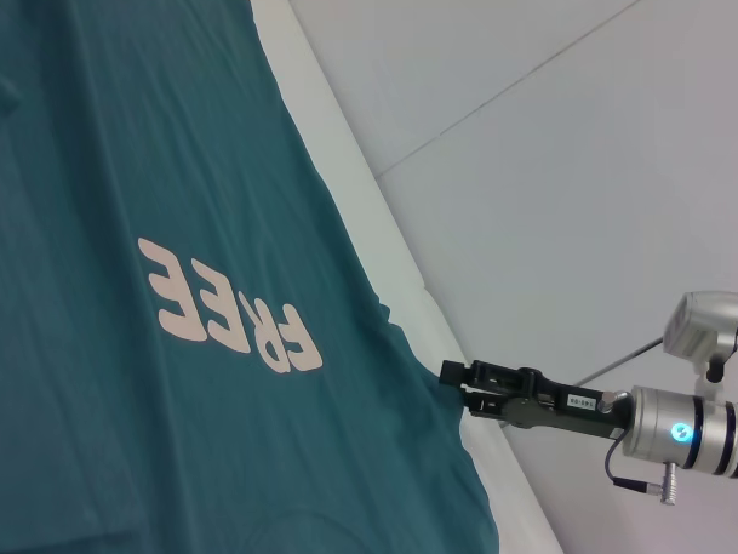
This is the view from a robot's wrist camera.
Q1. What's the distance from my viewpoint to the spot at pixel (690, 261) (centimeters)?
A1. 83.7

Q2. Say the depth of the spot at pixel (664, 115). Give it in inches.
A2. 35.0

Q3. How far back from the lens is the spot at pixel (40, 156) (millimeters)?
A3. 312

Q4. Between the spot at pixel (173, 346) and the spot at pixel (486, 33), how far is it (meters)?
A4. 0.812

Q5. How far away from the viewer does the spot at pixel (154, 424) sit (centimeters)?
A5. 28.1

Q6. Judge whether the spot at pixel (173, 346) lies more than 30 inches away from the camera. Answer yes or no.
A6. No

